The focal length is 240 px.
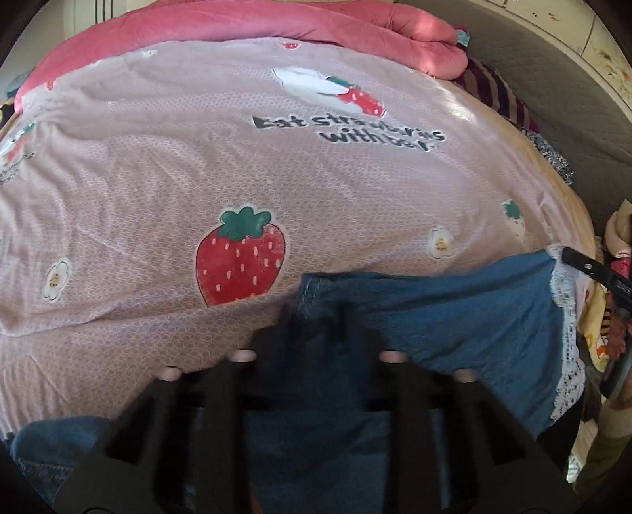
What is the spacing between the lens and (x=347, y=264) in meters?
0.153

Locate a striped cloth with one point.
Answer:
(498,94)

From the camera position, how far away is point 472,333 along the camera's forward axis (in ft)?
0.422

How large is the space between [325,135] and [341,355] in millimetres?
197

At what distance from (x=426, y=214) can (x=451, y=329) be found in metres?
0.103

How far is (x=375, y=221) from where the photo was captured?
17.6 cm

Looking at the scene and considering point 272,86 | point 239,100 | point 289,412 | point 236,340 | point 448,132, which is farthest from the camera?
point 448,132

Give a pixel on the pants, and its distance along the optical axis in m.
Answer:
(454, 316), 0.131 m

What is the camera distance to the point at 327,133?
218 millimetres

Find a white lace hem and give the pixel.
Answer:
(566, 300)

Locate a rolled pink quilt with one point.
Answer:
(316,27)

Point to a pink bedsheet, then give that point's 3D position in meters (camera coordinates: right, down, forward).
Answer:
[197, 166], at (-0.093, -0.070, 0.165)

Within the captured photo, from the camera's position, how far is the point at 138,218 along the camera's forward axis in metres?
0.135

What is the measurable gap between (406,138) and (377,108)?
0.066 metres

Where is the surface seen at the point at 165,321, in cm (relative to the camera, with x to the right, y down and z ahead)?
(-8.1, 3.6, 11.1)

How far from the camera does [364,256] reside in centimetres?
15.8

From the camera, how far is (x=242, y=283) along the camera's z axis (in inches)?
5.25

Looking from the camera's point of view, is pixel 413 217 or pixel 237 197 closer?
pixel 237 197

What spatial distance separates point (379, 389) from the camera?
0.065 meters

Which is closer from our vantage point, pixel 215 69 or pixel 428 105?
pixel 215 69

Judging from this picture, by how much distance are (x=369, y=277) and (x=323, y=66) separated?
0.373 metres

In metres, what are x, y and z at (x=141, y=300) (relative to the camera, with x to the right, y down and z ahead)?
(-0.100, 0.026, 0.113)
